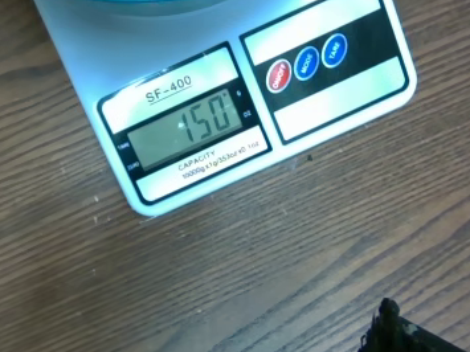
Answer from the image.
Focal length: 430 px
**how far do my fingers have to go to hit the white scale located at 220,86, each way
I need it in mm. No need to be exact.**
Right: 24 millimetres, up: 23 millimetres, forward: 131 millimetres.

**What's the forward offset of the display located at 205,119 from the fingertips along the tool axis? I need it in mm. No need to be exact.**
127 millimetres.

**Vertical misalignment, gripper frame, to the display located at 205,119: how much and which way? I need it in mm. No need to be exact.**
Up: 9 millimetres.

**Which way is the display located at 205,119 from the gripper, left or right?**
Right.

